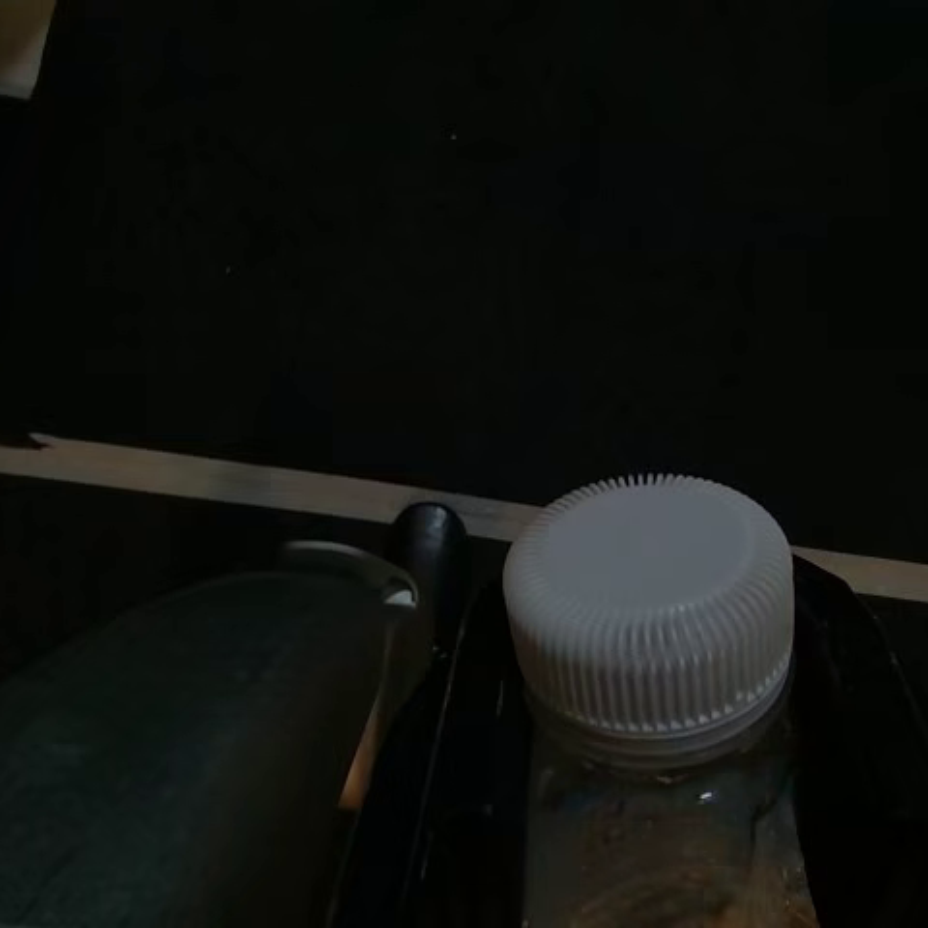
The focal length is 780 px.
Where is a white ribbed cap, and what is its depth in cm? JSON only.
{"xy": [646, 584], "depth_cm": 7.0}
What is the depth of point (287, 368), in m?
0.614
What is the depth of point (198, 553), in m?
0.594
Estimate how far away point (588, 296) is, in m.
0.649
